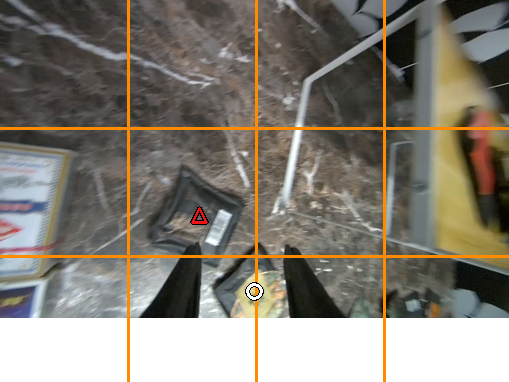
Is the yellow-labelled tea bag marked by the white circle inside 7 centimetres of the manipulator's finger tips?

No.

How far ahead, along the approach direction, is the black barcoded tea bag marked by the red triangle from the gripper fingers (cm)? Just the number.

8.7

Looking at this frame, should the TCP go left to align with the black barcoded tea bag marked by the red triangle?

Yes.

